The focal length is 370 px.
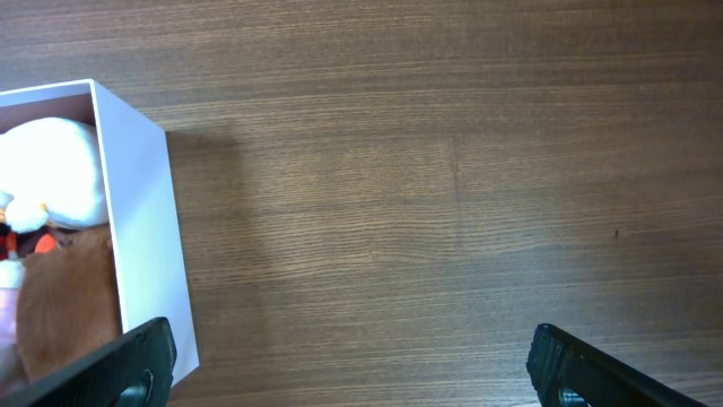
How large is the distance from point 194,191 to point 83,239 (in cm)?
8.5

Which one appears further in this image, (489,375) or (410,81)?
(410,81)

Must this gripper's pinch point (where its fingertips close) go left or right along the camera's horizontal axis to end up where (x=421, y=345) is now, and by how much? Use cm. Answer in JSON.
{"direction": "right", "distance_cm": 5.0}

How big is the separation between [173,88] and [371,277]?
228mm

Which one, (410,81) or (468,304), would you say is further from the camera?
(410,81)

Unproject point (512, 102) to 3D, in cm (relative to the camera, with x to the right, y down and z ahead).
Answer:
(13.6, -8.8, 32.2)

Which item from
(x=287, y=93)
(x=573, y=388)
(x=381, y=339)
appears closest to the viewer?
(x=573, y=388)

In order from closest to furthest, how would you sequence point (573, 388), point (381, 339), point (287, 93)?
point (573, 388) → point (381, 339) → point (287, 93)

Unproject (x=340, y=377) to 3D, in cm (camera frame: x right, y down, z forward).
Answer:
(-1.3, 13.4, 28.1)

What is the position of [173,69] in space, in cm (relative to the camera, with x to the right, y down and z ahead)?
(-15.7, -11.3, 30.9)

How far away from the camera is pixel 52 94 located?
21.5 cm

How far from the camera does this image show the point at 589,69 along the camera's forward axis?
0.331 meters

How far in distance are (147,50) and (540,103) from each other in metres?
0.344

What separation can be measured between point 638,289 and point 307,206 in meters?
0.285

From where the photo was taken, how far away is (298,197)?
0.981 feet

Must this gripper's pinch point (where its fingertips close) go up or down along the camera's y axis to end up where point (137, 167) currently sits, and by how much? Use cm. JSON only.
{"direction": "up", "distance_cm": 5.8}

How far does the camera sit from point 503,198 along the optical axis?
30.8 centimetres

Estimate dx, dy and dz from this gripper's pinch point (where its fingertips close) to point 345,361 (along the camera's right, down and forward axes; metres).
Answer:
(-0.010, 0.088, 0.188)

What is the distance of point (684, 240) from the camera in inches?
12.29

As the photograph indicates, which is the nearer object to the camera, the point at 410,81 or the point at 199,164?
the point at 199,164

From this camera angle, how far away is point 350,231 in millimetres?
298

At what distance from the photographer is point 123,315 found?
0.194 meters

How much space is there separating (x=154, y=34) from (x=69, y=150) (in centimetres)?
14.6

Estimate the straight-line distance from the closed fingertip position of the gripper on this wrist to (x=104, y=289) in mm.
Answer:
196

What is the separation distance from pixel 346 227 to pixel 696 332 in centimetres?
30.3

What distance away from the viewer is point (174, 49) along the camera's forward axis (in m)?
0.312

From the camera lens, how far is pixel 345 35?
1.057 feet
